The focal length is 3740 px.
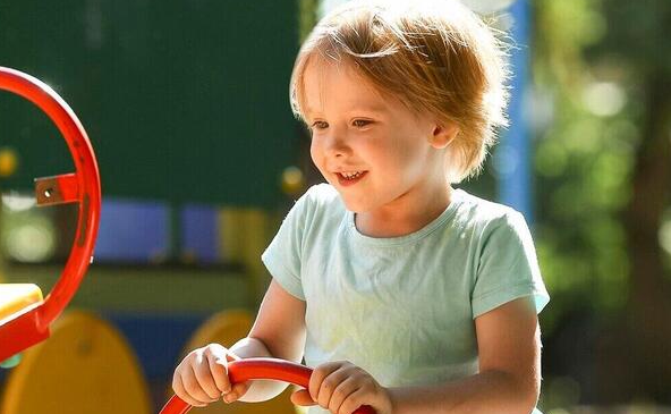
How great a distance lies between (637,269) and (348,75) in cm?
2677

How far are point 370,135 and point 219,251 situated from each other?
672 cm

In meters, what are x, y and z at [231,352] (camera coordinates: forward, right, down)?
(4.76, -0.13, 0.18)

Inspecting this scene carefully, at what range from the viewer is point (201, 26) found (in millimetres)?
10096

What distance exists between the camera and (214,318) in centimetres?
983

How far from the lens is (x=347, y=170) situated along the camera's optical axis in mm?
4701

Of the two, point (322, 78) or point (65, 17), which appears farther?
point (65, 17)

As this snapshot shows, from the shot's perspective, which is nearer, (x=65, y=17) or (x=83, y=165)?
(x=83, y=165)

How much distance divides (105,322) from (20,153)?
53 centimetres

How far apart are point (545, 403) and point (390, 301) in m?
24.4

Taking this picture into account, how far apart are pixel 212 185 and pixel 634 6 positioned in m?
16.6

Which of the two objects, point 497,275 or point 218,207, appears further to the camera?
point 218,207

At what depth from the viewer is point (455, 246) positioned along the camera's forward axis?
15.7 feet

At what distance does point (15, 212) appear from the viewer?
1340 inches

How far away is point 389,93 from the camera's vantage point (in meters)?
4.67

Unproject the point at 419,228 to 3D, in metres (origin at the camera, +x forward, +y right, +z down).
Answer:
(4.90, 0.11, 0.03)

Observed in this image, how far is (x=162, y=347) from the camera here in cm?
988

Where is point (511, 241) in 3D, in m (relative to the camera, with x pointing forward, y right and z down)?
(4.76, 0.22, 0.04)

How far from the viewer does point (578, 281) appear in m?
31.5

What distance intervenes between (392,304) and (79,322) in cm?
419

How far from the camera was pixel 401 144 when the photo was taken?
472 centimetres
